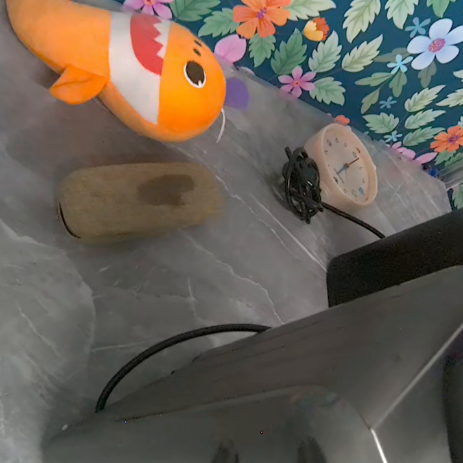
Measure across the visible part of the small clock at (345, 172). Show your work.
Actual size ≈ 12.0 cm
Edge pixels: (328, 125), (357, 205)
Size in the image = √((357 - 328)² + (205 - 125)²) = 85 px
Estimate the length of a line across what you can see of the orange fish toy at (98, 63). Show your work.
Actual size ≈ 8.0 cm
Edge pixels: (84, 102), (118, 11)
Size in the image = √((118 - 84)² + (102 - 11)²) = 97 px
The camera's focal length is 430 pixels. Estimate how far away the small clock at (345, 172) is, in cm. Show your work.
Distance = focal length × actual size / size in the image = 430 × 12.0 / 85 = 60.7 cm
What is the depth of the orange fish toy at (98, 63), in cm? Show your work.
Distance = focal length × actual size / size in the image = 430 × 8.0 / 97 = 35.5 cm
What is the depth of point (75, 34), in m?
0.371
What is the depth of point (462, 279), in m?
0.213
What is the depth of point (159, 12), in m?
0.540
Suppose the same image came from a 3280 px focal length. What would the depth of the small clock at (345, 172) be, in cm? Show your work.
Distance = focal length × actual size / size in the image = 3280 × 12.0 / 85 = 463.1 cm
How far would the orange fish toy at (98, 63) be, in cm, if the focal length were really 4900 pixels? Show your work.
Distance = focal length × actual size / size in the image = 4900 × 8.0 / 97 = 404.1 cm
